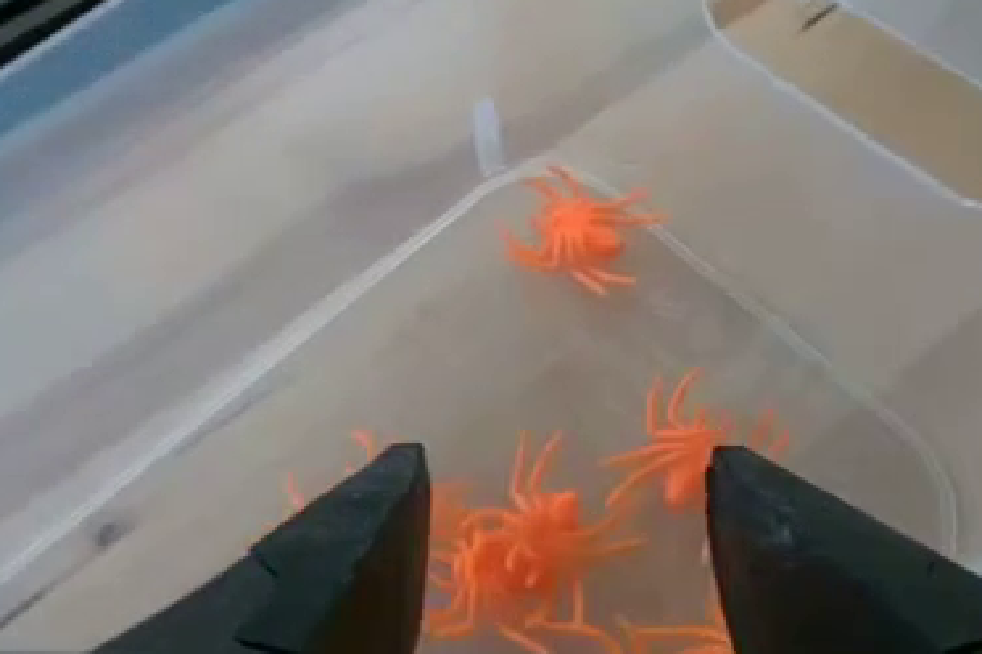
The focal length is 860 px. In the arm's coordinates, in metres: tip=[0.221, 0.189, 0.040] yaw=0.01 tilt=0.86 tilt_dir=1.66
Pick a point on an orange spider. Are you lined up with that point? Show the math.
Orange spider: at (579, 220)
Spot straight below the gripper: (582, 585)
Offset right in the image ≈ 0.003 m
Offset up in the image ≈ 0.080 m
Image right, in the arm's axes = (cos(yaw), sin(yaw)) = (cos(0.01), sin(0.01)) = (1.000, 0.010)
Image up, in the arm's axes = (-sin(yaw), cos(yaw)) = (-0.010, 1.000)
Move = offset right × image right + offset up × image up = 0.003 × (1.000, 0.010) + 0.080 × (-0.010, 1.000) = (0.002, 0.080) m
Target = tip + move = (0.221, 0.189) + (0.002, 0.080) = (0.223, 0.269) m
Length of the move = √(0.002² + 0.080²) = 0.080 m
Lined up (within 0.02 m)? 0.080 ≥ 0.02, so no
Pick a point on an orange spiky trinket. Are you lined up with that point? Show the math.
Orange spiky trinket: at (521, 555)
Spot straight below the gripper: (582, 585)
Offset right in the image ≈ -0.011 m
Offset up in the image ≈ 0.005 m
Image right, in the arm's axes = (cos(yaw), sin(yaw)) = (cos(0.01), sin(0.01)) = (1.000, 0.010)
Image up, in the arm's axes = (-sin(yaw), cos(yaw)) = (-0.010, 1.000)
Move = offset right × image right + offset up × image up = -0.011 × (1.000, 0.010) + 0.005 × (-0.010, 1.000) = (-0.011, 0.005) m
Target = tip + move = (0.221, 0.189) + (-0.011, 0.005) = (0.210, 0.194) m
Length of the move = √((-0.011)² + 0.005²) = 0.012 m
Lined up (within 0.02 m)? 0.012 < 0.02, so yes
